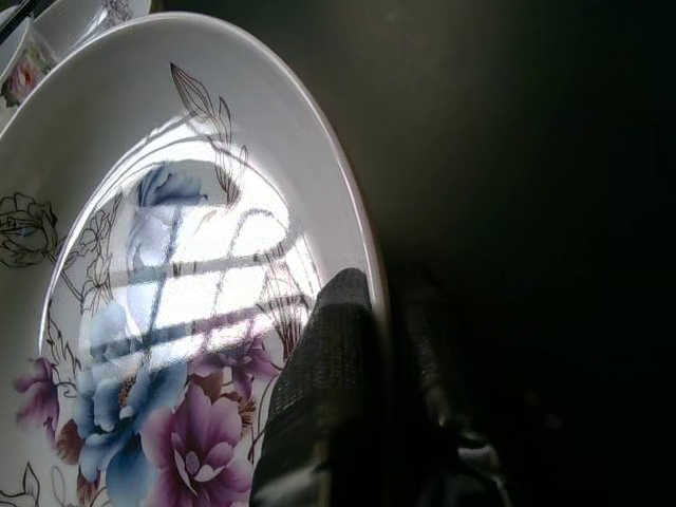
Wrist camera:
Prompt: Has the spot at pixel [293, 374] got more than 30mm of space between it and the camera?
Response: Yes.

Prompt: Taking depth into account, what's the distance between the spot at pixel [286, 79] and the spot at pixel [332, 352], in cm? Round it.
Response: 7

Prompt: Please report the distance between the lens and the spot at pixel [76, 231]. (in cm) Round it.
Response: 17

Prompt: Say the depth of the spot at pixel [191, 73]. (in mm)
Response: 129

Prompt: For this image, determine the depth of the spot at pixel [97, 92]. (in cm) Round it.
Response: 15

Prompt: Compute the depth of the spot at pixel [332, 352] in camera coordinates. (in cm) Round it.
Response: 7

